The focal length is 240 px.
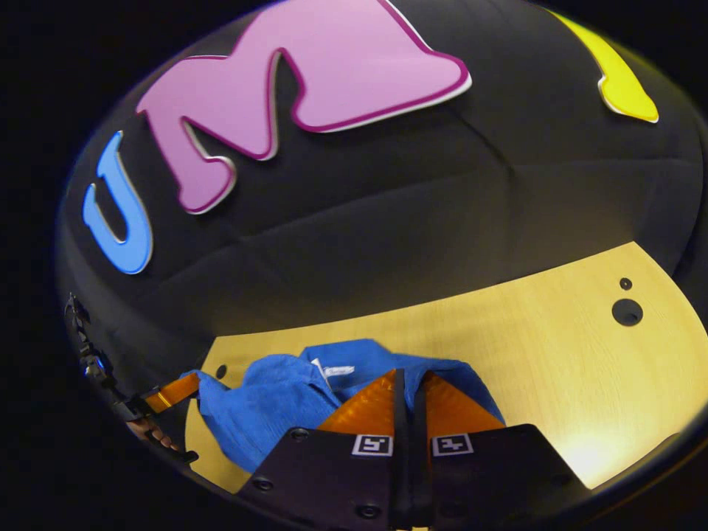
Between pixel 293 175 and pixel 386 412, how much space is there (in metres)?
0.247

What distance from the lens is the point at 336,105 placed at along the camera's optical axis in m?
0.168

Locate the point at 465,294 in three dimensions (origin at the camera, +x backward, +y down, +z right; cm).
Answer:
(-37.0, 5.7, 19.0)

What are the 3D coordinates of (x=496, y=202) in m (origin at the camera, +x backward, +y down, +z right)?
(-0.232, -0.087, 0.163)

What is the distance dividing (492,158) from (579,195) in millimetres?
155

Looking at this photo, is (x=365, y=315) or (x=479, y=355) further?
(x=365, y=315)

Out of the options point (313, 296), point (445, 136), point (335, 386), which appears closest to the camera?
point (445, 136)

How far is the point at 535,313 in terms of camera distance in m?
0.270

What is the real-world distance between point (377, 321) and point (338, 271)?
146mm

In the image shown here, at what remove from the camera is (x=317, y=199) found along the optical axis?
254mm

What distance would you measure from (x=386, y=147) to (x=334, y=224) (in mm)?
120

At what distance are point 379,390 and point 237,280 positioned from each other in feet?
1.170

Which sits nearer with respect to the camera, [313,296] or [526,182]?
[526,182]

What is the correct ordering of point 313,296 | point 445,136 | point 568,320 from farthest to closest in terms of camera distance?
point 313,296, point 568,320, point 445,136

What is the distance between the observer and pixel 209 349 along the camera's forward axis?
0.622 meters

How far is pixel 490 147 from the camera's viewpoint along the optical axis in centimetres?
18.2

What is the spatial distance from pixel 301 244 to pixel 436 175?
0.633 feet

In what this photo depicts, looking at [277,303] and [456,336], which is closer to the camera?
[456,336]

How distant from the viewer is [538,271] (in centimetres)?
31.5

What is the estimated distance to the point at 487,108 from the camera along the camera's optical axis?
0.150 metres

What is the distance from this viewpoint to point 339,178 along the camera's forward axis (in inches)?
9.16

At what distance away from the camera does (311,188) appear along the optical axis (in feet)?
0.800

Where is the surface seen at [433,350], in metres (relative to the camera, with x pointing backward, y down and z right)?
(-0.320, 0.146, 0.115)
